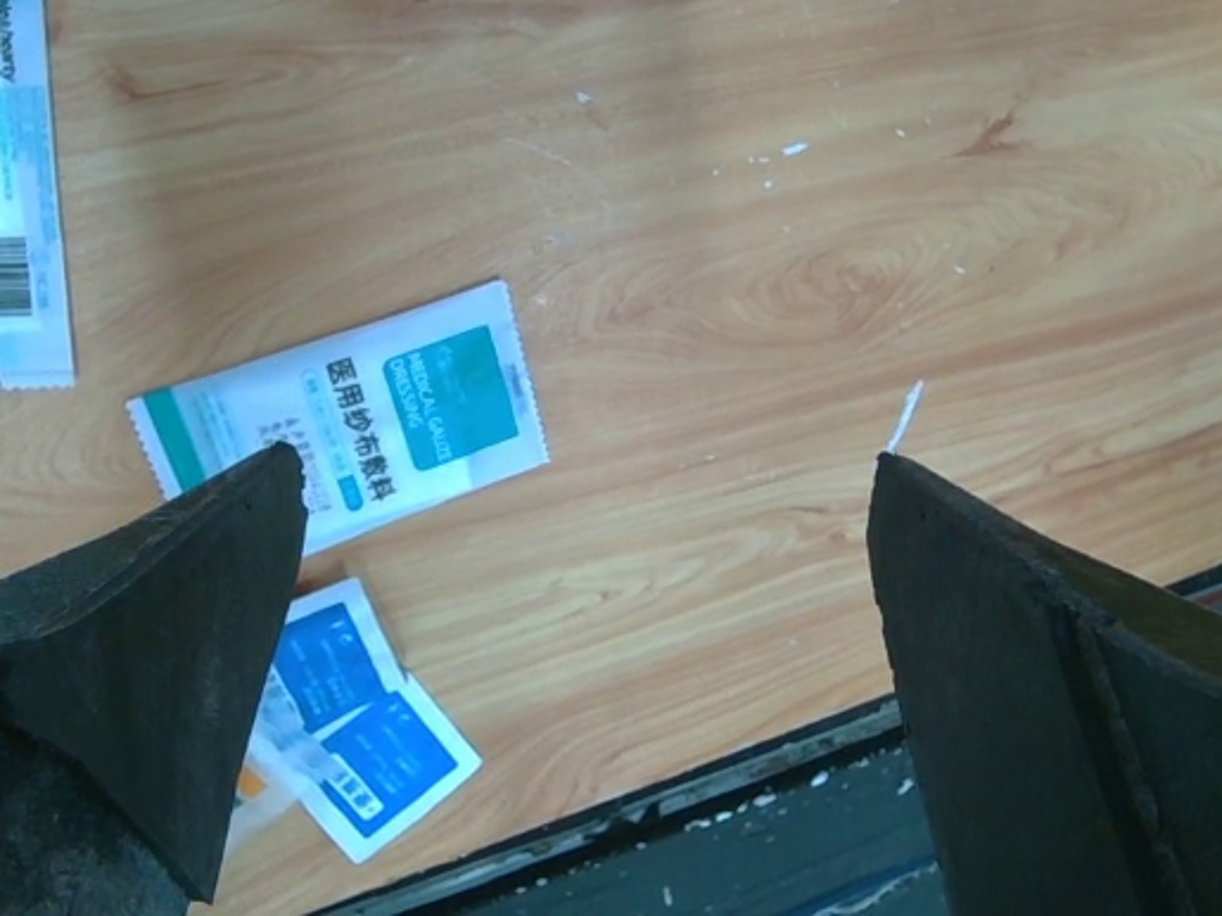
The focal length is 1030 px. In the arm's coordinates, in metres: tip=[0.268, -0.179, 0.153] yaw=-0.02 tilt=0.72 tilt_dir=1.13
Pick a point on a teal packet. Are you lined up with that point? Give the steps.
Teal packet: at (399, 399)
Where the gripper would land if lowered straight down: (401, 296)
Gap right in the image ≈ -0.002 m
Gap up in the image ≈ -0.029 m
Image right, in the arm's axes = (cos(yaw), sin(yaw)) = (cos(-0.02), sin(-0.02)) = (1.000, -0.020)
Image up, in the arm's axes = (-sin(yaw), cos(yaw)) = (0.020, 1.000)
Move = gap right · image right + gap up · image up = -0.002 · (1.000, -0.020) + (-0.029) · (0.020, 1.000) = (-0.003, -0.029) m
Target = tip + move = (0.268, -0.179) + (-0.003, -0.029) = (0.265, -0.208) m
Distance to move = √((-0.003)² + (-0.029)²) = 0.029 m
Lined up (within 0.02 m)? 0.029 ≥ 0.02, so no
